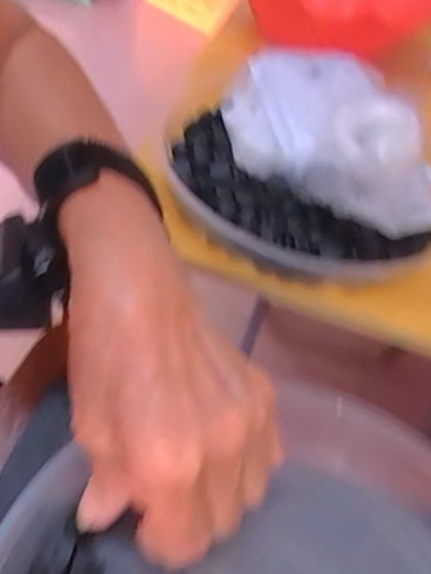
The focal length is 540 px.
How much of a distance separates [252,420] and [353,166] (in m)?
0.218

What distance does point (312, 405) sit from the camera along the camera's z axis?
26.4cm

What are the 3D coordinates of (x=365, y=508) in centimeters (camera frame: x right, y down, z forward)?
(7.4, 11.0, 26.6)

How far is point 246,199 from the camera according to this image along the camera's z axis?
387 millimetres

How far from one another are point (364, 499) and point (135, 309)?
0.160 metres

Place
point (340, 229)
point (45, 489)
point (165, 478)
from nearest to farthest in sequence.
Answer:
point (165, 478)
point (45, 489)
point (340, 229)

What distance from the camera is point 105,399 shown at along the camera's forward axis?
18.3 centimetres

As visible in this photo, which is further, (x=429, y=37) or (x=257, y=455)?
(x=429, y=37)

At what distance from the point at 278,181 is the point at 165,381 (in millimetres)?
238

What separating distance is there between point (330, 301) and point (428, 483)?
0.479 feet

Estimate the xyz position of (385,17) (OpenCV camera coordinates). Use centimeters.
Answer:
(15.6, -24.8, 52.0)

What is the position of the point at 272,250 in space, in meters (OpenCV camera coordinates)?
(0.035, -0.022, 0.335)

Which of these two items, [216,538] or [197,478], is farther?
[216,538]

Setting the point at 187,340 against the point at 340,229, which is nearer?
the point at 187,340

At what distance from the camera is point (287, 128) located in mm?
390

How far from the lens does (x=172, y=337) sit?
192mm

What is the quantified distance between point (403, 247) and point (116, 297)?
0.244 meters

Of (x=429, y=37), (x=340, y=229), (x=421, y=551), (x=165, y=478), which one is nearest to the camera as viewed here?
(x=165, y=478)

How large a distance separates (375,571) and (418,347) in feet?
0.556

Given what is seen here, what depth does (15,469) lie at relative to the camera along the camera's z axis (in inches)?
9.88

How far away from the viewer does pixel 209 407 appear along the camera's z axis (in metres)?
0.181

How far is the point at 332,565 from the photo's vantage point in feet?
0.798

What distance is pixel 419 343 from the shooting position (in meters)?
0.371
